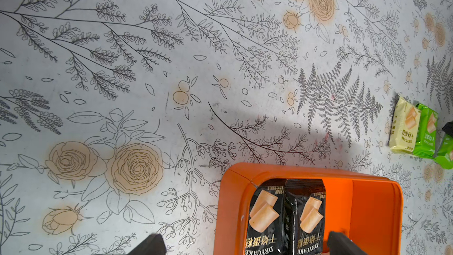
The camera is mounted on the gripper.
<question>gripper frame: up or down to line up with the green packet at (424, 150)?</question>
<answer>down</answer>
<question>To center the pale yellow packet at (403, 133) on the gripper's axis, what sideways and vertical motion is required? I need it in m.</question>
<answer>right 0.240 m and down 0.022 m</answer>
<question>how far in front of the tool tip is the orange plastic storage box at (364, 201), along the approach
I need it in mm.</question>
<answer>104 mm</answer>
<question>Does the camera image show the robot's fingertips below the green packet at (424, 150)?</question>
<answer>yes</answer>
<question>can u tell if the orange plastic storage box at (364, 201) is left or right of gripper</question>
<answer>right</answer>
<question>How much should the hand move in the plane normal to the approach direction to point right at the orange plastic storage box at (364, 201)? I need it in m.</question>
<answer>right 0.156 m and down 0.077 m</answer>
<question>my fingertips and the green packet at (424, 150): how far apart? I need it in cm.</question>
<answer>35.1 cm</answer>
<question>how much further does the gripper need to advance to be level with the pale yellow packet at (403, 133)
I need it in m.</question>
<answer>0.175 m</answer>
